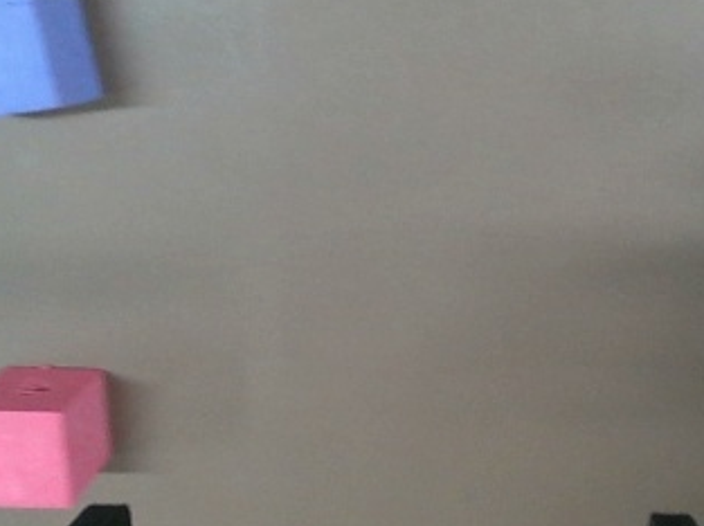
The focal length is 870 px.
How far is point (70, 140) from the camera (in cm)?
49.4
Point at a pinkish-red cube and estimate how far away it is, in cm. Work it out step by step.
Pixel: (30, 434)
Edge pixels: (31, 367), (31, 506)
Apparent size = 506 - 367 = 139 px
Physical size ≈ 8.1 cm
Depth = focal length × physical size / apparent size = 870 × 8.1 / 139 = 50.7 cm
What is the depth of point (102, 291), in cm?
51.6
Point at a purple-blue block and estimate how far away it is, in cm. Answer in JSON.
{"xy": [5, 52], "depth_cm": 42.5}
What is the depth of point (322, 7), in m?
0.48
